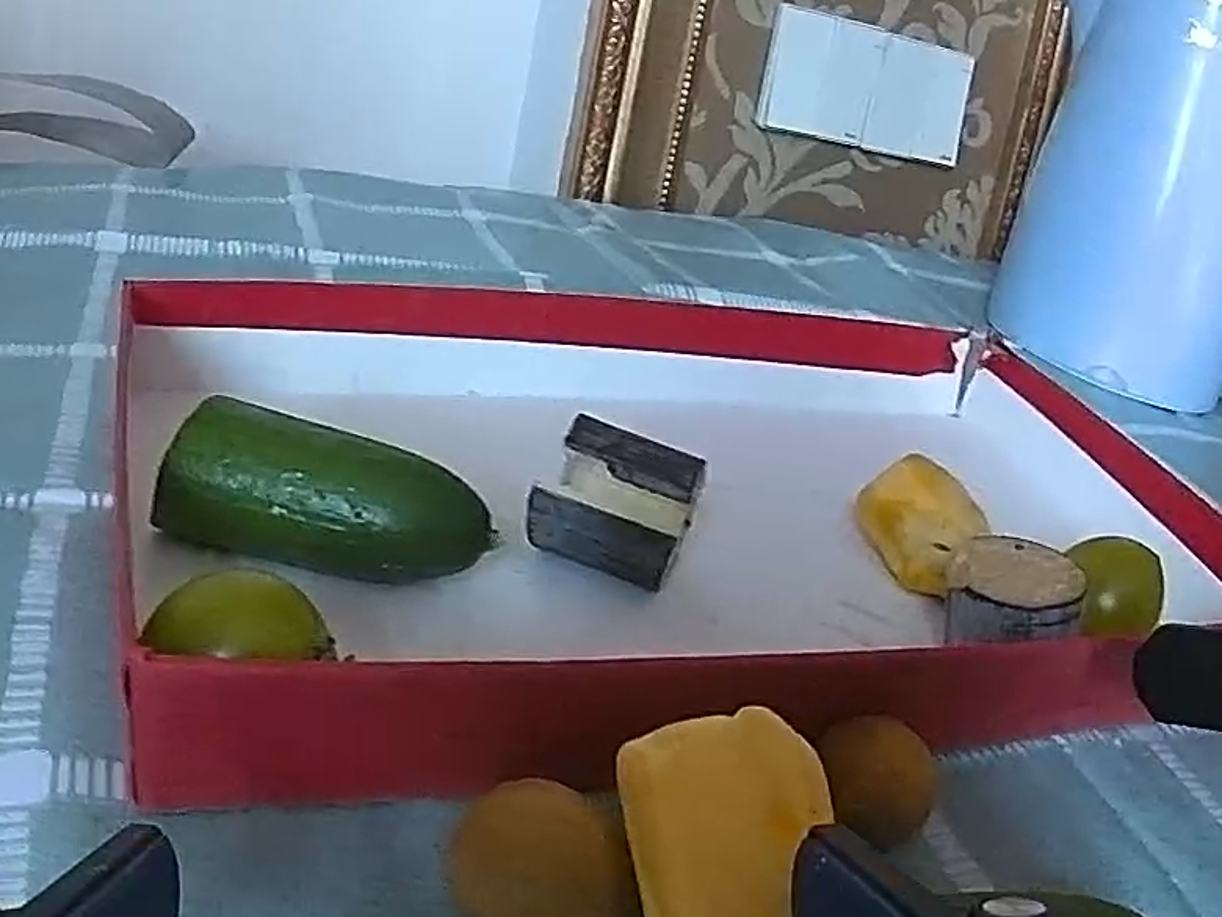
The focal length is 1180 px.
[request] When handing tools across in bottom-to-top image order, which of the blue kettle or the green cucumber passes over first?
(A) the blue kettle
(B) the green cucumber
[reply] (B)
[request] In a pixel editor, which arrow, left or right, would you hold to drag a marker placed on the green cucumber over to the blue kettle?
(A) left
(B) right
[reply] (B)
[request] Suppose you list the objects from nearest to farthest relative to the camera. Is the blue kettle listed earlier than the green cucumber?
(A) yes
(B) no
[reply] (B)
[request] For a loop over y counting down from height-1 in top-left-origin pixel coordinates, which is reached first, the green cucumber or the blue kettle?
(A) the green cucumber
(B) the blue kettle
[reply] (A)
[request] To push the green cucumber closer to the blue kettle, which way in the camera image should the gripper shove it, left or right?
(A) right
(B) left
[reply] (A)
